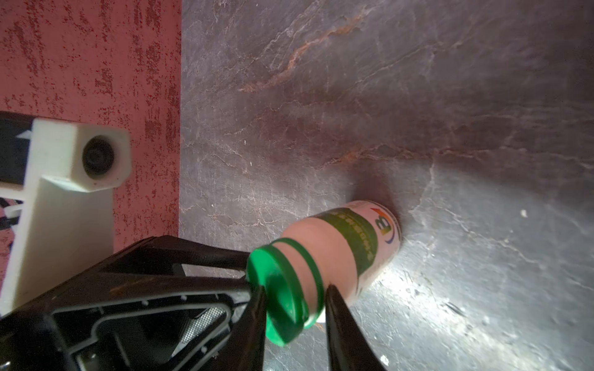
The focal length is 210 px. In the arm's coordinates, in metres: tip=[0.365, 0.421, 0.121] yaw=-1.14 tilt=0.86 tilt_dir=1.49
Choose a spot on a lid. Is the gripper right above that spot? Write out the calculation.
Lid: pixel (269, 272)
Where the gripper would land: (291, 299)
Offset right in the picture ≈ -0.009 m
Offset up in the picture ≈ 0.011 m
Picture right, in the arm's axes = (cos(yaw), sin(yaw)) = (cos(-1.14), sin(-1.14)) = (0.418, -0.909)
Picture up, in the arm's axes = (-sin(yaw), cos(yaw)) = (0.909, 0.418)
Move = offset right × picture right + offset up × picture up = -0.009 × (0.418, -0.909) + 0.011 × (0.909, 0.418) = (0.006, 0.013) m
Goal = tip + move = (0.365, 0.421) + (0.006, 0.013) = (0.371, 0.434) m
Distance to move = √(0.006² + 0.013²) = 0.014 m
Lined up (within 0.02 m)? 0.014 < 0.02, so yes
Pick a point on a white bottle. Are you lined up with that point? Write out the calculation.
White bottle: pixel (337, 248)
Where the gripper would land: (291, 299)
Offset right in the picture ≈ 0.005 m
Offset up in the picture ≈ 0.015 m
Picture right, in the arm's axes = (cos(yaw), sin(yaw)) = (cos(-1.14), sin(-1.14)) = (0.418, -0.909)
Picture up, in the arm's axes = (-sin(yaw), cos(yaw)) = (0.909, 0.418)
Move = offset right × picture right + offset up × picture up = 0.005 × (0.418, -0.909) + 0.015 × (0.909, 0.418) = (0.016, 0.002) m
Goal = tip + move = (0.365, 0.421) + (0.016, 0.002) = (0.381, 0.423) m
Distance to move = √(0.016² + 0.002²) = 0.016 m
Lined up (within 0.02 m)? 0.016 < 0.02, so yes
